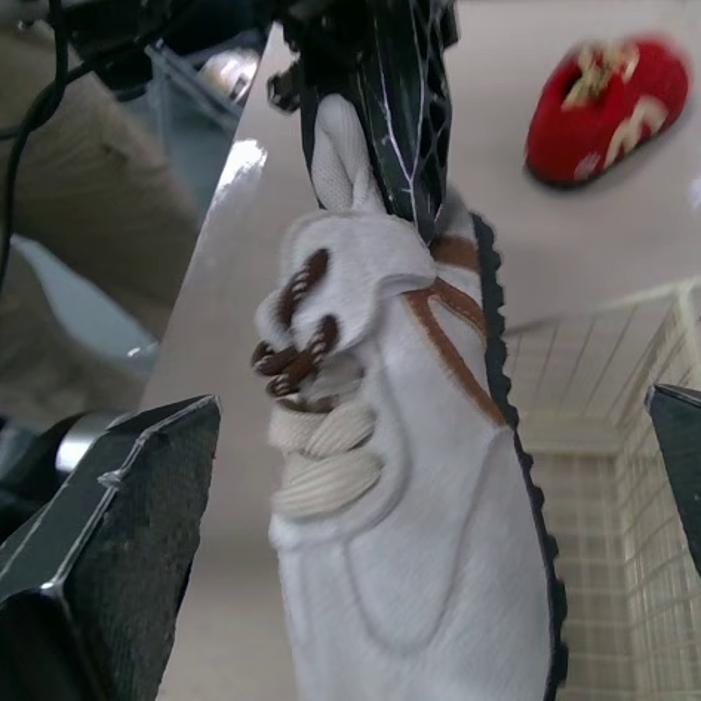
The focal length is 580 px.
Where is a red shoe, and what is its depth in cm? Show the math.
Position in the image: (612, 97)
Opposite edges: (566, 56), (632, 150)
Size in the image = sqrt((632 - 566)^2 + (150 - 56)^2) = 115 px
Real size: about 7.5 cm
Depth = focal length * real size / size in the image = 580 * 7.5 / 115 = 37.8 cm
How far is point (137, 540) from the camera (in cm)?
7.0
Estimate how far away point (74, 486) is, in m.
0.068
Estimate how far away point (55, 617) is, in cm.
5.7
